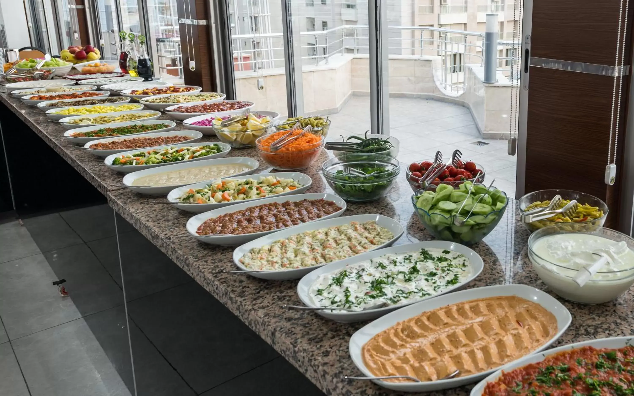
**Question:** How much does the large white serving platter at (446, 301) measure along its longest side in cm?
**Answer:** 44 cm

**Question:** Range to the serving spoon at (403, 376) in cm?
**Answer:** 168 cm

